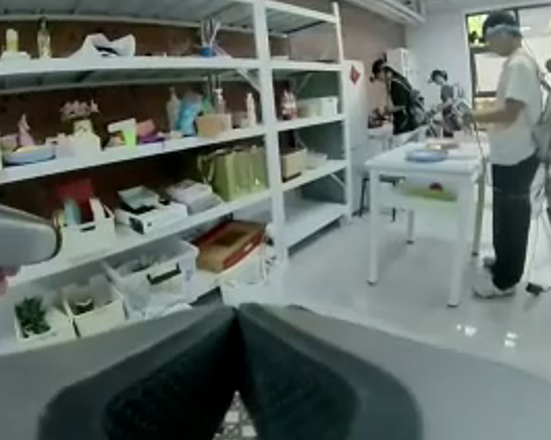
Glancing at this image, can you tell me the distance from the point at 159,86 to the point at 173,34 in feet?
1.351

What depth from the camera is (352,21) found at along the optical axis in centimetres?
366.1

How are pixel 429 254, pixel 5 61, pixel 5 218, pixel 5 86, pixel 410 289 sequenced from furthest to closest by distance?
1. pixel 429 254
2. pixel 410 289
3. pixel 5 86
4. pixel 5 61
5. pixel 5 218

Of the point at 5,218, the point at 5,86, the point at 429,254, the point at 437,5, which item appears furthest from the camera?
the point at 437,5

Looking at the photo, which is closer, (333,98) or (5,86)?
(5,86)

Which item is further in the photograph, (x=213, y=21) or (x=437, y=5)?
(x=437, y=5)

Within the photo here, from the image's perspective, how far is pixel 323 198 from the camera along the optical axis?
3059 millimetres

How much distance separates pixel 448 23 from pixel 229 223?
479.6cm

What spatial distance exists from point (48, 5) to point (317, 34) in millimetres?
2722

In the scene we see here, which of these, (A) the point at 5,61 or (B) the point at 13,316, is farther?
(B) the point at 13,316

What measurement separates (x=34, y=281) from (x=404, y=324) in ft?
6.630

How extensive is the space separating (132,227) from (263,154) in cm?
92.9

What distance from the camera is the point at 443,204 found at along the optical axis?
1580 mm

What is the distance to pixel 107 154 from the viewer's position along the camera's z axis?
4.014 feet

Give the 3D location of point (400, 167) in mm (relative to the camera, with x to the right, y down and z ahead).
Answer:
(667, -262, 1618)

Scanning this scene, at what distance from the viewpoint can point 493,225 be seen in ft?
5.385

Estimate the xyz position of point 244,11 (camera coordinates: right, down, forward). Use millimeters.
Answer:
(-186, -1402, 1800)

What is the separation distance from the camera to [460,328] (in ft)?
5.041

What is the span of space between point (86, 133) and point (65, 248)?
1.646ft

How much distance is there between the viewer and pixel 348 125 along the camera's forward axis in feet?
8.689

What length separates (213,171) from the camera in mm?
1789

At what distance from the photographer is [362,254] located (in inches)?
93.68

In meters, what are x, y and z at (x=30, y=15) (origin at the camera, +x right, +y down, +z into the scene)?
(-1.347, -1.067, 1.156)
